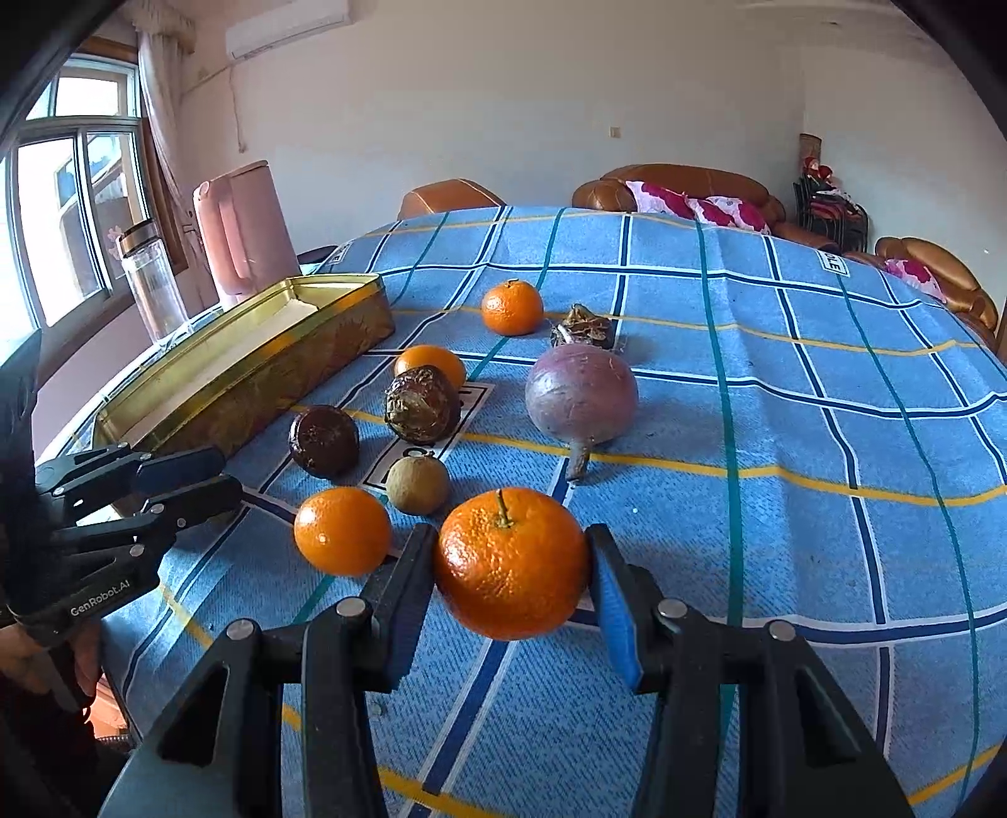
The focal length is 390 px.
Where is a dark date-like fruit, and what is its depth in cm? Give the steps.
Position in the image: (421, 401)
Edges: (398, 375), (442, 437)
Size in pixels = √((442 - 398)² + (437 - 375)²) = 76 px
Real size ≈ 3.9 cm
Distance = focal length × real size / size in pixels = 390 × 3.9 / 76 = 20.0 cm
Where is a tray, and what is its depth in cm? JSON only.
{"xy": [246, 367], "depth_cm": 21.9}
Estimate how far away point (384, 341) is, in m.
0.314
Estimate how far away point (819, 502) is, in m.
0.136
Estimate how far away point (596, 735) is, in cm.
8.8
